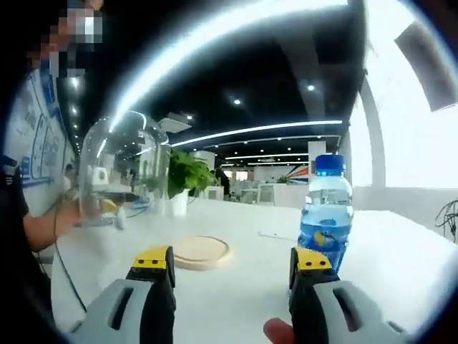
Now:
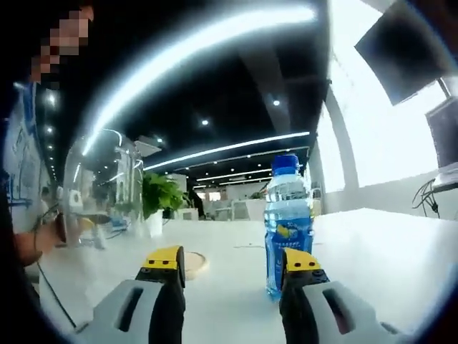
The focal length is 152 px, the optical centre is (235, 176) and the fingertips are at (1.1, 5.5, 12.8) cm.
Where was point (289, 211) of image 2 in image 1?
[328, 216]
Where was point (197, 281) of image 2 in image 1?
[218, 272]
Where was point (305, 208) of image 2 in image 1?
[344, 215]
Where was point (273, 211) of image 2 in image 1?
[310, 214]
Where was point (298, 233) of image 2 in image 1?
[334, 242]
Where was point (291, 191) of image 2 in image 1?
[339, 200]
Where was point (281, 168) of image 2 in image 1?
[325, 169]
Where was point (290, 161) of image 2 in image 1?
[336, 162]
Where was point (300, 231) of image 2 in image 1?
[336, 240]
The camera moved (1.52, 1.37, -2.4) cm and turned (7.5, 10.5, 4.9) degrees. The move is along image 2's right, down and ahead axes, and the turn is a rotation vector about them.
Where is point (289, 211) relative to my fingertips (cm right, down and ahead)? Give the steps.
Same point in image 1: (328, 216)
Lens distortion: too large to triangulate
Depth by eye ≈ 16.8 cm
Right of the camera ≈ 6.4 cm
Down from the camera ≈ 4.1 cm
From the fingertips = (right, down, depth) - fingertips = (6.4, 4.1, 16.8) - (1.1, 5.5, 12.8) = (5.3, -1.4, 4.0) cm
Between the fingers? no
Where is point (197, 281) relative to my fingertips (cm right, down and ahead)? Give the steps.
Same point in image 1: (218, 272)
Lens distortion: too large to triangulate
Depth by eye ≈ 23.3 cm
Right of the camera ≈ -7.2 cm
Down from the camera ≈ 20.2 cm
From the fingertips = (right, down, depth) - fingertips = (-7.2, 20.2, 23.3) - (1.1, 5.5, 12.8) = (-8.3, 14.7, 10.5) cm
Between the fingers? no
